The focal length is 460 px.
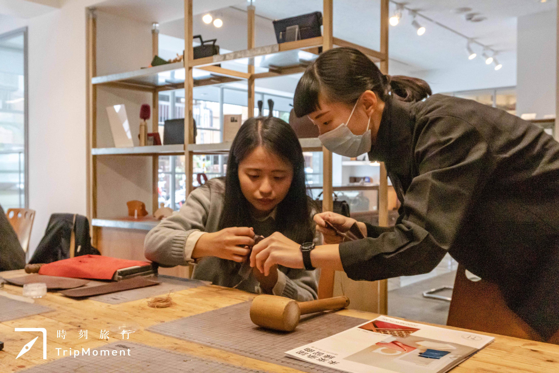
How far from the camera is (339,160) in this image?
34.1 feet

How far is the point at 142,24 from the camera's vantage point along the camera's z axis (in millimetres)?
3719

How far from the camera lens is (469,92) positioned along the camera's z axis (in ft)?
31.8

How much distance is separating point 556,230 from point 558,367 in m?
0.33

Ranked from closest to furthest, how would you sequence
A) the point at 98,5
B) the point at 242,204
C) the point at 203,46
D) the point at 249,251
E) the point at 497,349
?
1. the point at 497,349
2. the point at 249,251
3. the point at 242,204
4. the point at 203,46
5. the point at 98,5

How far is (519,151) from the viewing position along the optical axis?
40.0 inches

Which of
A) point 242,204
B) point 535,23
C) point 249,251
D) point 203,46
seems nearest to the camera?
point 249,251

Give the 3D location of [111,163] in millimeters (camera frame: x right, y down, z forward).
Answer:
(-1286, -178, 3527)

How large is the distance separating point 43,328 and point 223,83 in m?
2.59

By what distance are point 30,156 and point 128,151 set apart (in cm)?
134

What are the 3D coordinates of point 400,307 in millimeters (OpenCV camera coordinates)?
(1058, 1060, 4039)

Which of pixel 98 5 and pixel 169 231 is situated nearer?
pixel 169 231

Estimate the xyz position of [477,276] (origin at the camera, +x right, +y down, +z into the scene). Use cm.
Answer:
(47, 21, 110)

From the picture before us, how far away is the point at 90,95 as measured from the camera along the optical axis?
11.3 ft

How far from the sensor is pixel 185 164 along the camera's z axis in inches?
115

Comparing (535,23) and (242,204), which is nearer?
(242,204)

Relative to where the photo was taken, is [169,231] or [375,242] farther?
[169,231]

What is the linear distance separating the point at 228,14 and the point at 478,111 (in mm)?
5316

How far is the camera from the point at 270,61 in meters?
2.72

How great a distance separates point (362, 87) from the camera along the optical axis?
1159 mm

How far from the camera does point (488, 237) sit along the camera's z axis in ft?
3.43

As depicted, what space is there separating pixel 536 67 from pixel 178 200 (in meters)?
5.68

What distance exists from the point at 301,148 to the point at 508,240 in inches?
35.6
